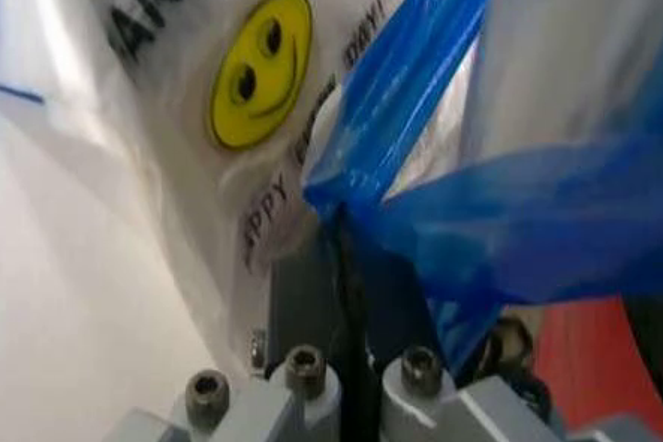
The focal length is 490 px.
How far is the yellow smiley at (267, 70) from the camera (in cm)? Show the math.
Real size ≈ 6.5 cm
Edges: (224, 56), (302, 82)
Size in the image = √((302 - 224)² + (82 - 56)²) = 82 px
Depth = focal length · real size / size in the image = 490 · 6.5 / 82 = 38.8 cm
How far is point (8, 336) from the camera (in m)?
0.315
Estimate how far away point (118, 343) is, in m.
0.352
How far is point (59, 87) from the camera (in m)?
0.248
